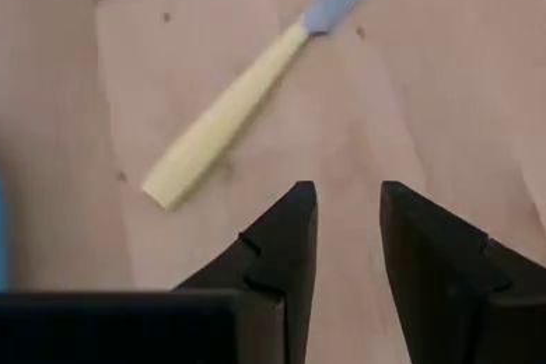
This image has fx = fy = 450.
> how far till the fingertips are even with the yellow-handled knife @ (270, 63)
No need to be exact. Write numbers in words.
five inches
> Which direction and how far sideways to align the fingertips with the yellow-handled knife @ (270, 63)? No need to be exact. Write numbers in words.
one inch to the left
